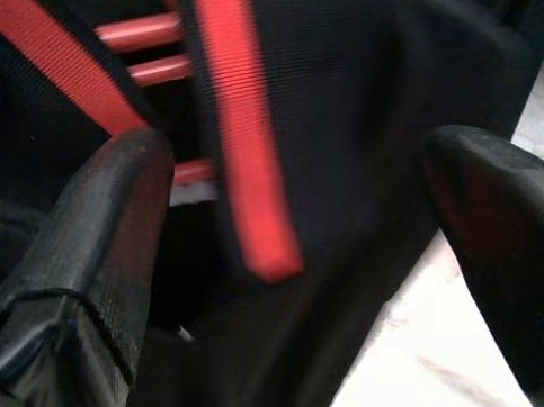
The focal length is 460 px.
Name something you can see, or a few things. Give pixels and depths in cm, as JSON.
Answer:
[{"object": "collar", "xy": [232, 138], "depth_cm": 11.0}]

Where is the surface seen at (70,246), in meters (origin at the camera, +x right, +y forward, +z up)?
(-0.028, 0.062, -0.006)

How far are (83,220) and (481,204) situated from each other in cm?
6.7

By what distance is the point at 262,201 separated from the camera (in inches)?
4.68

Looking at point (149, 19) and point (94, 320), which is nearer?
point (94, 320)

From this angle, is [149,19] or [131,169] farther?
[149,19]

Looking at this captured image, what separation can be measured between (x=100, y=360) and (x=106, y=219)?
0.02m

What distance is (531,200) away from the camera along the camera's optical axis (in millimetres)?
70

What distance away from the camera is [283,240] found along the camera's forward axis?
125mm

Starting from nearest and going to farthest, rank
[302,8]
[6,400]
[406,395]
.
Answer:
[6,400]
[302,8]
[406,395]

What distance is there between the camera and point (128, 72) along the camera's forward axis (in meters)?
0.11

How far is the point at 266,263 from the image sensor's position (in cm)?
12.5

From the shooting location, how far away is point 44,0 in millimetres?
93

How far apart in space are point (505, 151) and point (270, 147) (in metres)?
0.05

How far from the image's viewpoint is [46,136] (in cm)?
10.9

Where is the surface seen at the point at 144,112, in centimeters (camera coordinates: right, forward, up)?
(-3.2, 11.2, 2.3)

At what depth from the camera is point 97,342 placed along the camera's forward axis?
62 mm
